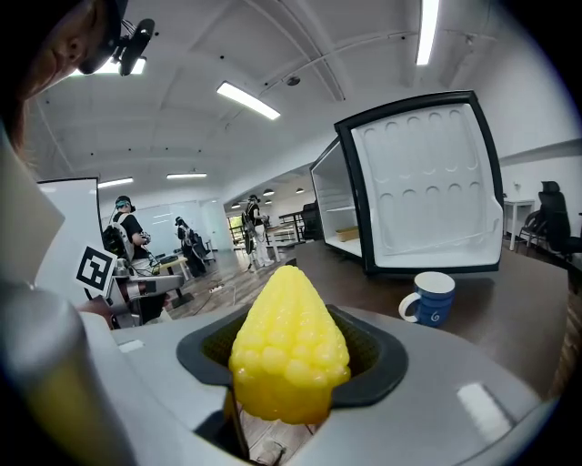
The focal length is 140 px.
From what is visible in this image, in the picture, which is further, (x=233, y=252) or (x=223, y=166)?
(x=233, y=252)

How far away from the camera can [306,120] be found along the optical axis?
9.299 feet

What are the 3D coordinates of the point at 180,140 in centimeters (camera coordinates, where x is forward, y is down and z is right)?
(261.5, -246.4, -290.6)

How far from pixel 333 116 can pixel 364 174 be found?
11.499 ft

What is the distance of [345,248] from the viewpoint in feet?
1.97

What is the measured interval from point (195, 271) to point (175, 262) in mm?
1594

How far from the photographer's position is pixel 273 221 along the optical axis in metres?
3.35

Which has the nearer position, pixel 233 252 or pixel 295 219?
pixel 295 219

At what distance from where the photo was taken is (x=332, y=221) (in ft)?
2.55

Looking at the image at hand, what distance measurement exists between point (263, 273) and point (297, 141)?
10.726 ft

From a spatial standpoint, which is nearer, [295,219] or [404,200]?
[404,200]

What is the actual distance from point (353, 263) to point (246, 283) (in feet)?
7.24

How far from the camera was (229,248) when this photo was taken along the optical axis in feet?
17.41

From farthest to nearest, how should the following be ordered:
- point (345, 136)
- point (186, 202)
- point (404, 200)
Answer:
point (186, 202)
point (345, 136)
point (404, 200)

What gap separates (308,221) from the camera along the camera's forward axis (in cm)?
336.1

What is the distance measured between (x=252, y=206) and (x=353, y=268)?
2573 mm

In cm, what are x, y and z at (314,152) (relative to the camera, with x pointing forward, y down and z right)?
(304.3, -199.5, 57.0)

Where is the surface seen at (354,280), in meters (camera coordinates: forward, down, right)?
(0.411, 0.152, 0.206)

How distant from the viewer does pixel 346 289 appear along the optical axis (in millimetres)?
375

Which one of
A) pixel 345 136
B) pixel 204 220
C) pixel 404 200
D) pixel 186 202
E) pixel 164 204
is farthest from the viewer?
pixel 204 220

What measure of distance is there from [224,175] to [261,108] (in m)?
3.48

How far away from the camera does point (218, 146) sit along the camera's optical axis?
11.557 ft

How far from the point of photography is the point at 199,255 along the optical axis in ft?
11.25
